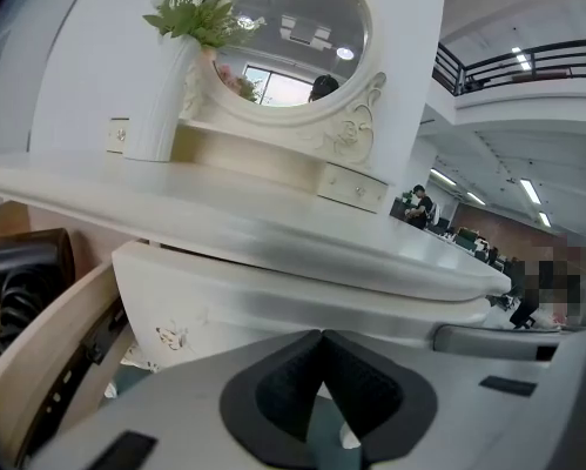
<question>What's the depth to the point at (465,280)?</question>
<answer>118 mm</answer>
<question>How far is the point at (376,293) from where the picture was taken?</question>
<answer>118 mm</answer>
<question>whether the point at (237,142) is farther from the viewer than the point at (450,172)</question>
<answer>no</answer>
